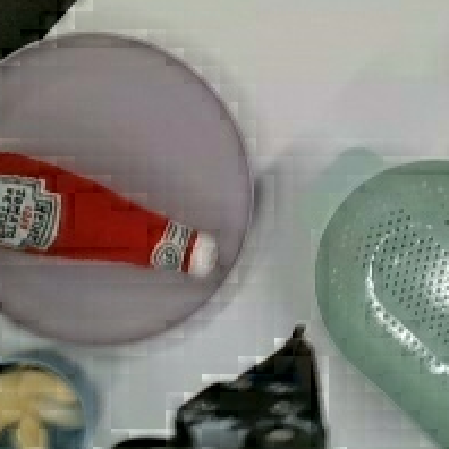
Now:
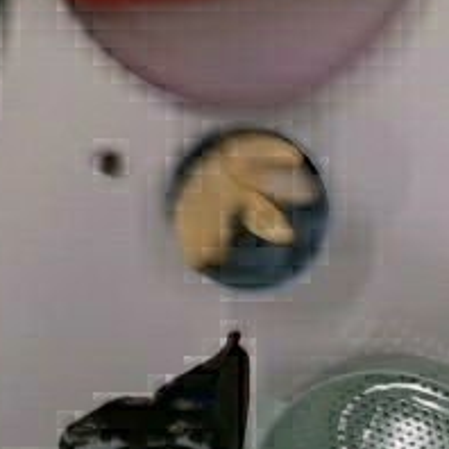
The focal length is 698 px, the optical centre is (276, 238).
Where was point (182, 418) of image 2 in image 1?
on the gripper
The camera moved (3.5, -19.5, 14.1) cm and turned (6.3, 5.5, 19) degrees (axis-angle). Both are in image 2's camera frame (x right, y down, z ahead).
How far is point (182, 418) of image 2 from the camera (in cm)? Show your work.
Same point in image 1: it moves with the camera, so can't triangulate
Depth: about 11.8 cm
